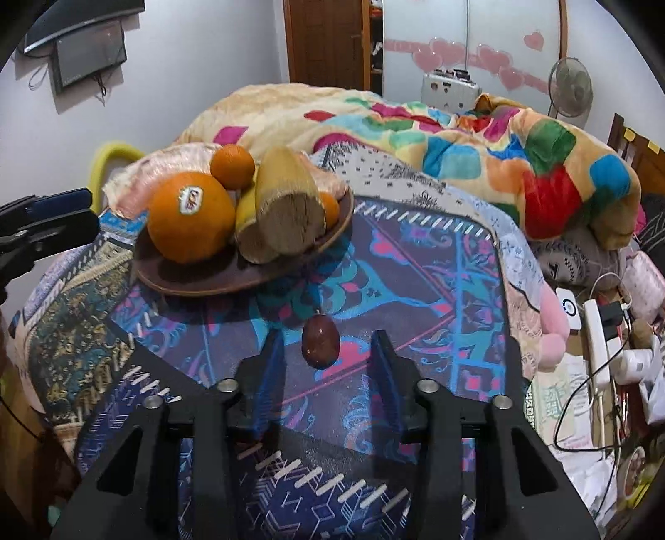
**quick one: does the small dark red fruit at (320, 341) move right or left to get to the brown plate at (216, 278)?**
Left

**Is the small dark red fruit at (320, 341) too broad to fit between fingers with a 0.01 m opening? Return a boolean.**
True

